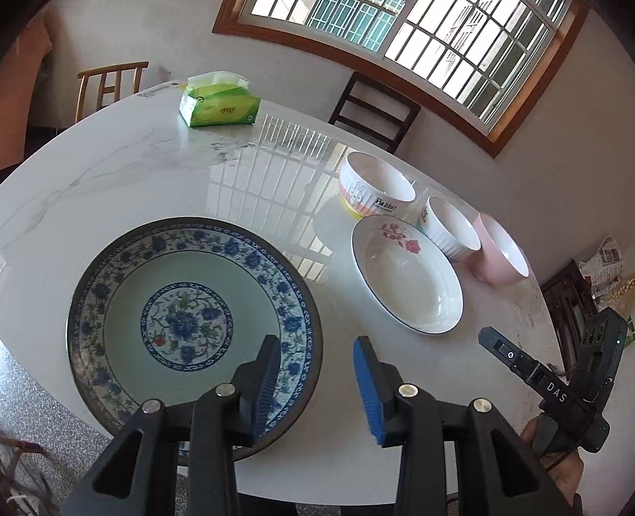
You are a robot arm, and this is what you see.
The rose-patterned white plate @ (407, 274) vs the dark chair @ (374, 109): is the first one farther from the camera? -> No
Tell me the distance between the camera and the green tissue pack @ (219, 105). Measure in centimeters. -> Around 35.3 cm.
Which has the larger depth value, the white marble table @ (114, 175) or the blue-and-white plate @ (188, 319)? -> The white marble table, it's more distant.
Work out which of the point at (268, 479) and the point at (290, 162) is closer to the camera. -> Looks like the point at (268, 479).
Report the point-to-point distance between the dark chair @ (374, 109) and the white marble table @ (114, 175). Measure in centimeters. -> roughly 106.4 cm
